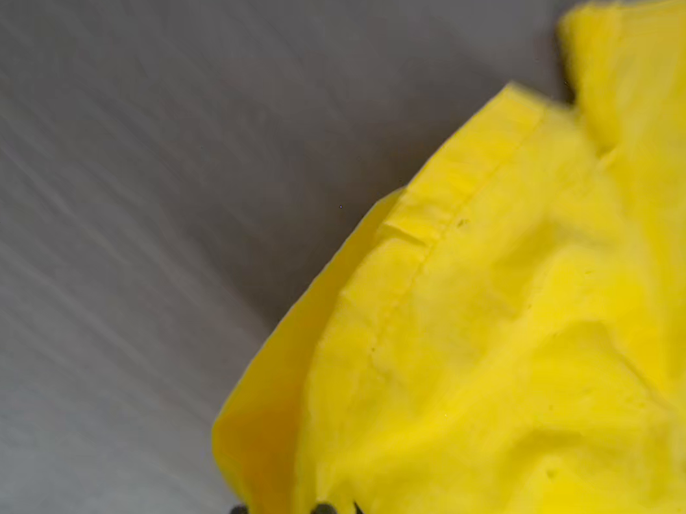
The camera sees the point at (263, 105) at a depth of 211 mm.
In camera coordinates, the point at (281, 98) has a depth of 215 mm.
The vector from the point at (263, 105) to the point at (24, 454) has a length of 177 mm.
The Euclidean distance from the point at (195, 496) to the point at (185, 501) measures 5 mm.
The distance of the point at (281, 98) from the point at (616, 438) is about 254 mm.
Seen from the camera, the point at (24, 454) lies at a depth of 154 mm.
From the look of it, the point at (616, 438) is 267 mm from the camera.
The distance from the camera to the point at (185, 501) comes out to 182 mm.
